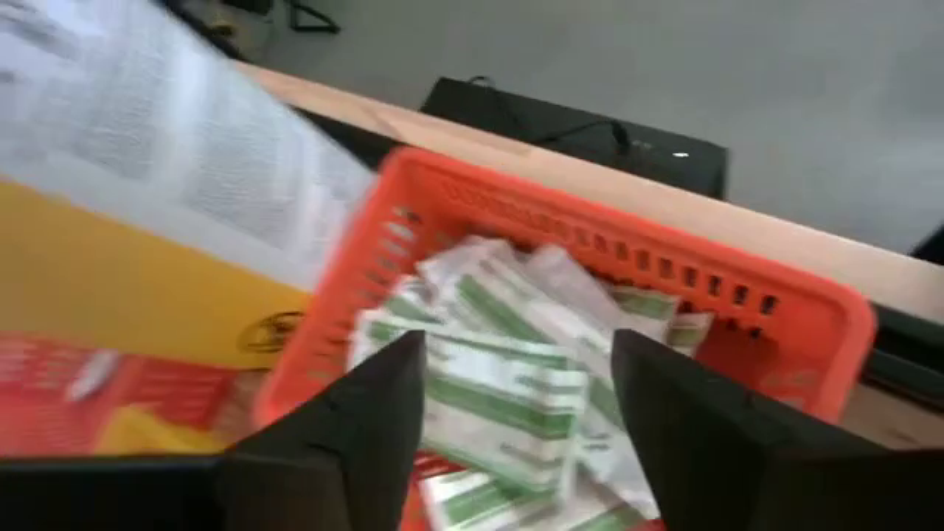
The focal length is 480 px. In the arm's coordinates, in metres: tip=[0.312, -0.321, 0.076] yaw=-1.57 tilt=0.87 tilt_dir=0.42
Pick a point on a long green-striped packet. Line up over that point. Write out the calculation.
Long green-striped packet: at (506, 393)
Where the gripper would land: (570, 372)
Gap right in the image ≈ -0.020 m
Gap up in the image ≈ -0.004 m
Image right, in the arm's axes = (cos(yaw), sin(yaw)) = (cos(-1.57), sin(-1.57)) = (0.001, -1.000)
Image up, in the arm's axes = (-sin(yaw), cos(yaw)) = (1.000, 0.001)
Move = gap right * image right + gap up * image up = -0.020 * (0.001, -1.000) + (-0.004) * (1.000, 0.001) = (-0.004, 0.020) m
Target = tip + move = (0.312, -0.321) + (-0.004, 0.020) = (0.308, -0.301) m
Distance to move = sqrt((-0.004)^2 + 0.020^2) = 0.02040 m
Lined up to begin with (within 0.02 m)? 0.02040 >= 0.02, so no
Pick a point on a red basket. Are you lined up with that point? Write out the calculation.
Red basket: at (788, 341)
Where the gripper would land: (570, 372)
Gap right in the image ≈ 0.058 m
Gap up in the image ≈ 0.007 m
Image right, in the arm's axes = (cos(yaw), sin(yaw)) = (cos(-1.57), sin(-1.57)) = (0.001, -1.000)
Image up, in the arm's axes = (-sin(yaw), cos(yaw)) = (1.000, 0.001)
Move = gap right * image right + gap up * image up = 0.058 * (0.001, -1.000) + 0.007 * (1.000, 0.001) = (0.007, -0.058) m
Target = tip + move = (0.312, -0.321) + (0.007, -0.058) = (0.319, -0.379) m
Distance to move = sqrt(0.007^2 + (-0.058)^2) = 0.058 m
Lined up (within 0.02 m)? 0.058 >= 0.02, so no
